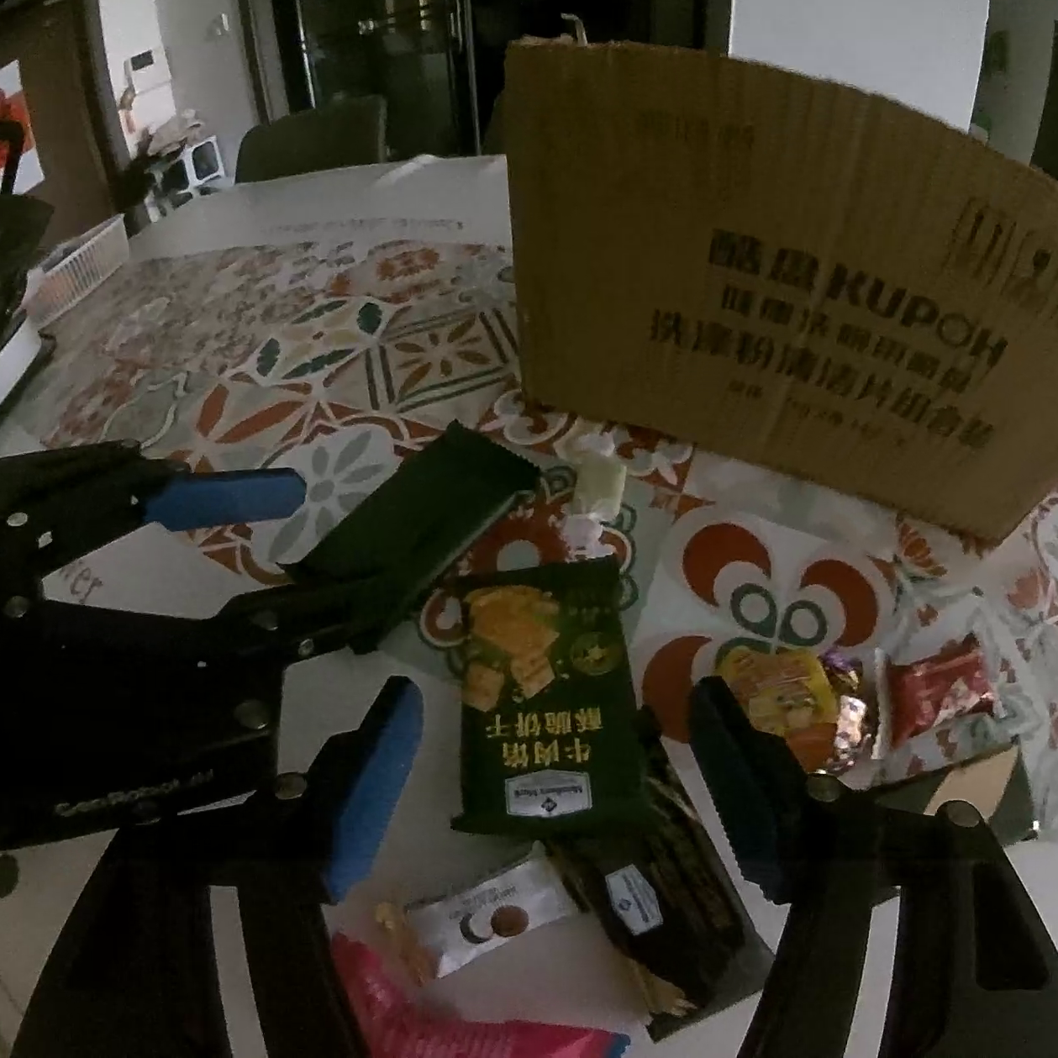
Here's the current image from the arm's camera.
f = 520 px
[request] Does the left half of the photo contain less or more of the tall cardboard box seen at column 759, row 263 than the right half?
[reply] Less.
[request] If this photo were printed and then turned round through a full circle, which side would the tall cardboard box seen at column 759, row 263 be on, right or left?
[reply] Right.
